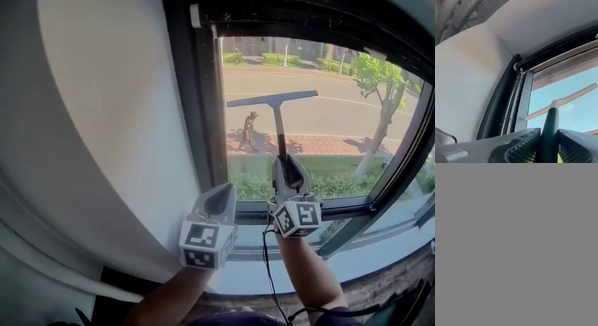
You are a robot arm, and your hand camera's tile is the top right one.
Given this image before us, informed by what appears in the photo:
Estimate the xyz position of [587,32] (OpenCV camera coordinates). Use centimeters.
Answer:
(23.4, -19.1, 21.6)

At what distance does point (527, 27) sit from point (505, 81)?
0.285 meters

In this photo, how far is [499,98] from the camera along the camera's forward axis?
1.004 feet

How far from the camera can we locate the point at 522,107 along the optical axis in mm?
300

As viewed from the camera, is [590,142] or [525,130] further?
[525,130]

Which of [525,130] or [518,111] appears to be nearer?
[525,130]

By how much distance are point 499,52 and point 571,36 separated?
1.159 feet

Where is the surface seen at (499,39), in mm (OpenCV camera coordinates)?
(-102, -234, 484)

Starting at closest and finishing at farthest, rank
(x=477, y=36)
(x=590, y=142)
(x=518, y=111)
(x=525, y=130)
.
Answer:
(x=590, y=142)
(x=525, y=130)
(x=518, y=111)
(x=477, y=36)

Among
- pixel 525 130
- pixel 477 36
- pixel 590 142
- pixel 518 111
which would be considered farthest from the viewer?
pixel 477 36

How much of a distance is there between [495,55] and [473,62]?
123 mm

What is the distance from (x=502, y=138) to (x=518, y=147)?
0.057 ft

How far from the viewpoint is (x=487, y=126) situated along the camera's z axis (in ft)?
0.770

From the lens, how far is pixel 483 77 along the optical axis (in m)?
0.345

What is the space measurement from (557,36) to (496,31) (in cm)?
32.5

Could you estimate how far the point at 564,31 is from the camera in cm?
34.5

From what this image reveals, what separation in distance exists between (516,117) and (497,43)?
0.389 m

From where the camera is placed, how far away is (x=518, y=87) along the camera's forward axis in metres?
0.336

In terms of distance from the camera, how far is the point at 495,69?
400mm

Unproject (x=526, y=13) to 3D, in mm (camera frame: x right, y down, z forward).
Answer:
(23, -321, 355)

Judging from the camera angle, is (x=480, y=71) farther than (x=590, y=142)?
Yes

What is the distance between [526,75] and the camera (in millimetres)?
409

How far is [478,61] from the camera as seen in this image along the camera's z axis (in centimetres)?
35.8
